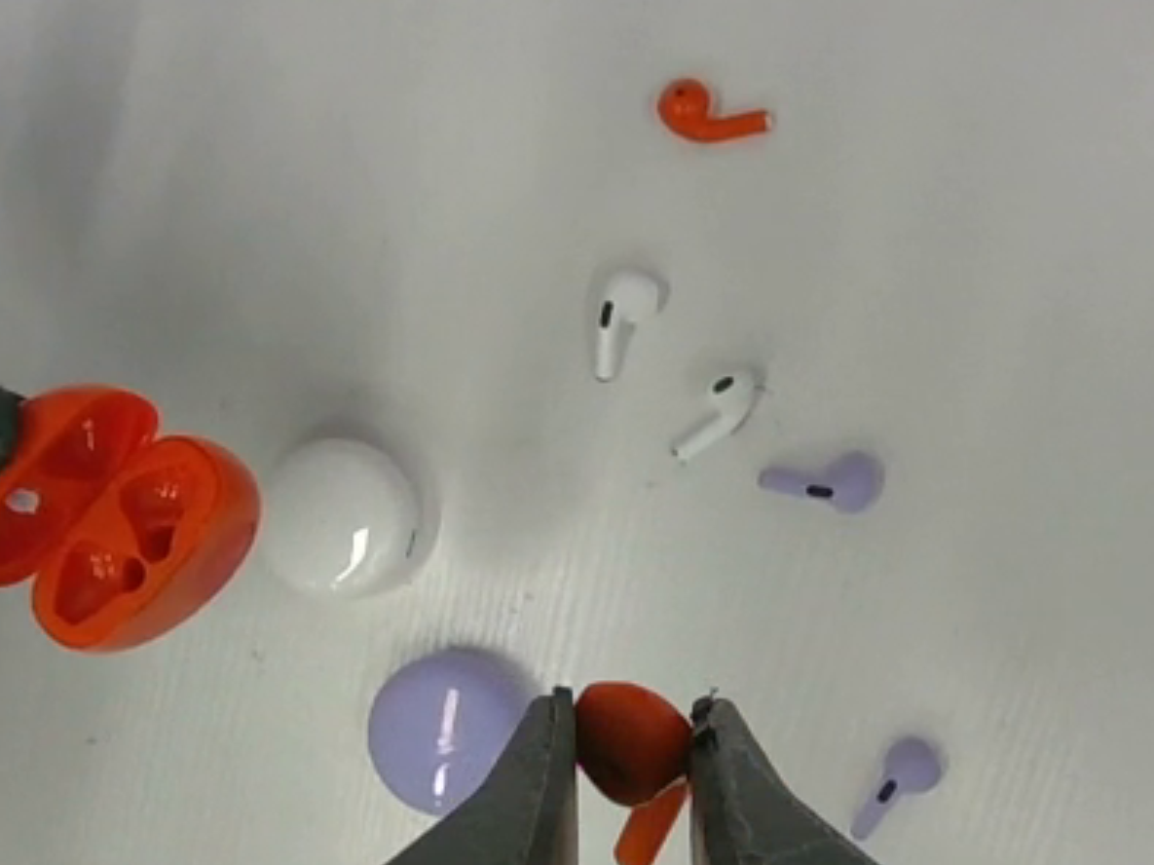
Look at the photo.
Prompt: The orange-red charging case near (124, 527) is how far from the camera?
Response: About 8.3 inches from the camera.

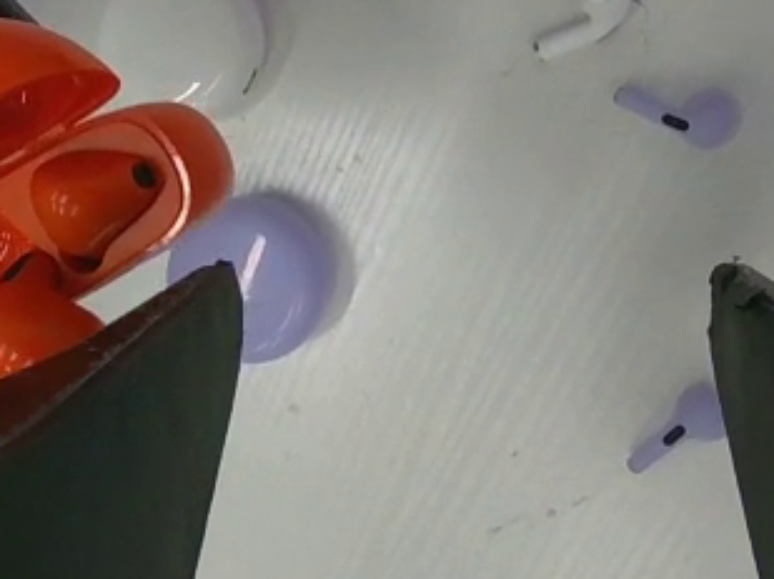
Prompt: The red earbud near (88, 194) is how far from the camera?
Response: About 5.0 inches from the camera.

